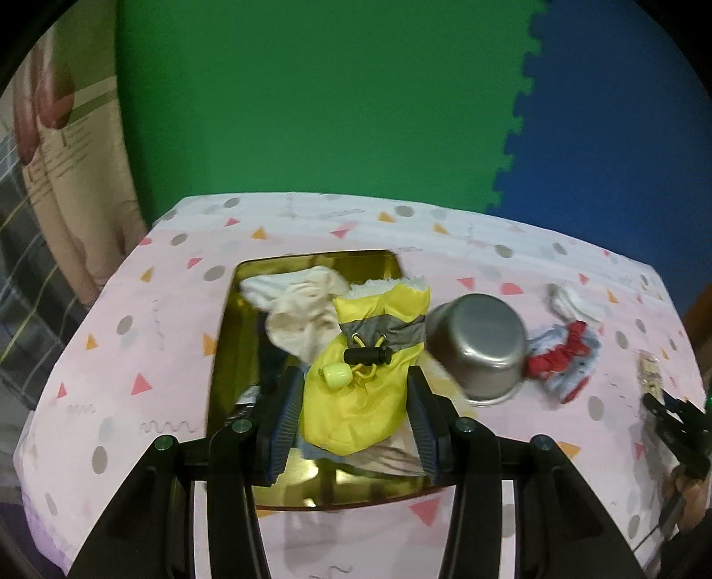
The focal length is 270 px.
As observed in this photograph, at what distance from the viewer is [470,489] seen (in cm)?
4.9

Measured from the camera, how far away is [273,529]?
154mm

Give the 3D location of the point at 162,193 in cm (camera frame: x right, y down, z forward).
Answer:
(-44.8, -25.5, 48.9)

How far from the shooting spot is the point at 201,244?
370 mm

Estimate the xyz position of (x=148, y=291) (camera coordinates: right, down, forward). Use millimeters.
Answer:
(-290, -16, 307)

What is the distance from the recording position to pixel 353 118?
0.36 meters

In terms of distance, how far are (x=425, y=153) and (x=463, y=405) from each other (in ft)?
1.26

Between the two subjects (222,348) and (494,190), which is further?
(494,190)

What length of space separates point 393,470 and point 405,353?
0.282 feet

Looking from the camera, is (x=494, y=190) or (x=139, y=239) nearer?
(x=494, y=190)

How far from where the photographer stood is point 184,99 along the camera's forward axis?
1.097 feet

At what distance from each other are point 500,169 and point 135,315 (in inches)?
23.60

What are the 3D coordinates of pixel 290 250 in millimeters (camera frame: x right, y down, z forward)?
(-85, -69, 359)

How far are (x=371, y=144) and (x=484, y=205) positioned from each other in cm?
22.7

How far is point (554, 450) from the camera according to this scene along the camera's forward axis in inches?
2.23

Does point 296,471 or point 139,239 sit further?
point 139,239

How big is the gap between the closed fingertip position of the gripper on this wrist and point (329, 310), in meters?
0.09

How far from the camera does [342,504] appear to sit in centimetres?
14.3

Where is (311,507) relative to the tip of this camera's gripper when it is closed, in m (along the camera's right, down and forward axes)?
(-0.028, 0.098, 0.010)

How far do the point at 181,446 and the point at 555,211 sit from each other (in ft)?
1.93

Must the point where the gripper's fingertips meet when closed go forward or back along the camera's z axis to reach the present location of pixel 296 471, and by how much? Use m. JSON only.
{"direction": "forward", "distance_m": 0.035}

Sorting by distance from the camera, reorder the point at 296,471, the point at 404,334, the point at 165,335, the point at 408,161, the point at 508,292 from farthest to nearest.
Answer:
the point at 408,161 → the point at 508,292 → the point at 165,335 → the point at 296,471 → the point at 404,334

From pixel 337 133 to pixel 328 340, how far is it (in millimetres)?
349

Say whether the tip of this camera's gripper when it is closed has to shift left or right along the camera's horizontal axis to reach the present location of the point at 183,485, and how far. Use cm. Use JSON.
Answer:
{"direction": "left", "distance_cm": 4.9}

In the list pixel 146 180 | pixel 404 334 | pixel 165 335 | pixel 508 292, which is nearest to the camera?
pixel 404 334

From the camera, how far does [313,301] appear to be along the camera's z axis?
206mm

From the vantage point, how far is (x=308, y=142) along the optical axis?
397 millimetres
